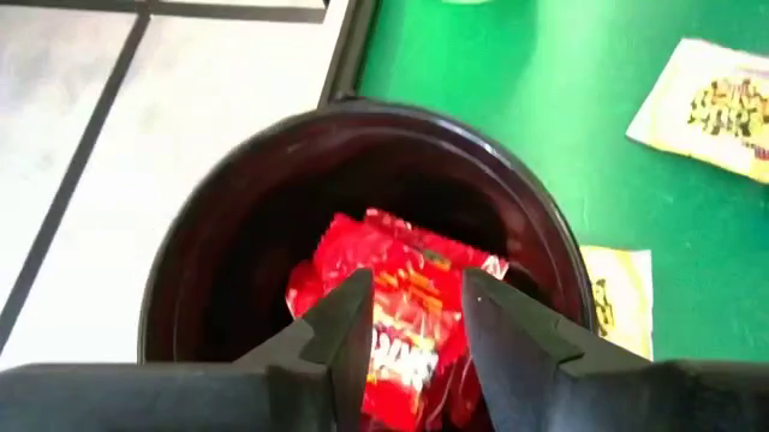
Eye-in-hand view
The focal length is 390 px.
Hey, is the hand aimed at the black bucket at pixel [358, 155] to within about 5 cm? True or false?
true
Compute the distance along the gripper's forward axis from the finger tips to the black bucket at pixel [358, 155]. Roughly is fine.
The black bucket at pixel [358, 155]: 7 cm.
